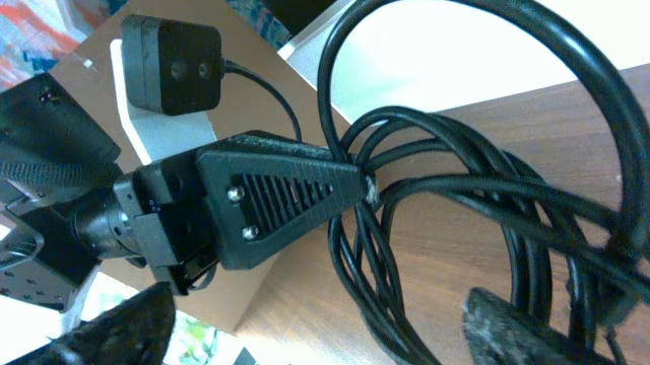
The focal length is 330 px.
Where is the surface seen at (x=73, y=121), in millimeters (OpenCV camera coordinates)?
(-146, -36, 192)

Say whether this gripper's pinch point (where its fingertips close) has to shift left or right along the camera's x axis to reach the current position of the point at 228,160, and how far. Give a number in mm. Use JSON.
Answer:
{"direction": "left", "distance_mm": 43}

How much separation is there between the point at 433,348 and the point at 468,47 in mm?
600

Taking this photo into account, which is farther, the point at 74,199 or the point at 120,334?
the point at 74,199

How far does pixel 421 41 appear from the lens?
75.5 cm

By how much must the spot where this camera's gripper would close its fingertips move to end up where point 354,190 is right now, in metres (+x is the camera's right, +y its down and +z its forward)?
(0.015, -0.031, 0.054)

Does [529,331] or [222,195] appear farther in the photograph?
[222,195]

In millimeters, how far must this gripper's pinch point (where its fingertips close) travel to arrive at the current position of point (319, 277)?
782

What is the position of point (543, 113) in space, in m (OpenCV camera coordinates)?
(0.438, -0.137, 0.646)

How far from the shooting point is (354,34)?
0.85 metres

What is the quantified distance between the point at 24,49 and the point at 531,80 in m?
2.39

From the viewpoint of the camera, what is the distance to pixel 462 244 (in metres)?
0.60

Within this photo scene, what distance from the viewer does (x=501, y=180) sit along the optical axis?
0.10 m

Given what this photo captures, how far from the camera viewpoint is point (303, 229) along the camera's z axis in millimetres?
161

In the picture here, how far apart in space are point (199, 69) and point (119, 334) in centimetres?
13.7

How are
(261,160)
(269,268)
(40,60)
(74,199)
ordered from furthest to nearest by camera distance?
(40,60), (269,268), (74,199), (261,160)

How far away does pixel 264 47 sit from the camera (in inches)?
40.46

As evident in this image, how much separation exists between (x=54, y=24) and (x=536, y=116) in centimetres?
239.8

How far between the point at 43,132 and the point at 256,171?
12.8cm

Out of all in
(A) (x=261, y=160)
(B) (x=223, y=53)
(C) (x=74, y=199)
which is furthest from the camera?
(B) (x=223, y=53)

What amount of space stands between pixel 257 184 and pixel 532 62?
716mm

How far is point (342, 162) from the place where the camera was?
0.15m

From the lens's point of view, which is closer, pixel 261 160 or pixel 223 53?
pixel 261 160

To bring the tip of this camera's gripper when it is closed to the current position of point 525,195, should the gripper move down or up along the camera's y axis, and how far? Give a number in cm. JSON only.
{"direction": "up", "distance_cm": 3.1}

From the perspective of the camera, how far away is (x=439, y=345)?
0.52 metres

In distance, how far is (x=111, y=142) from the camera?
0.21 meters

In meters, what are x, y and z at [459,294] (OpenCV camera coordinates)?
(0.227, 0.186, 0.542)
